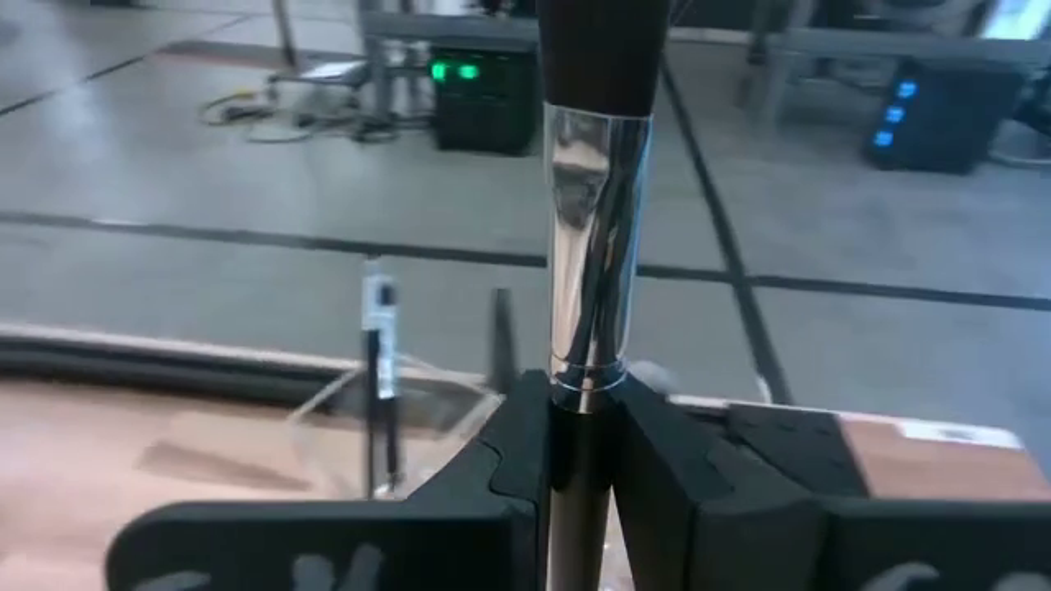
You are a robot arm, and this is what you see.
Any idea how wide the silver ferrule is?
0.5 in
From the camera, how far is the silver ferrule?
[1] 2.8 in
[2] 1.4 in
1
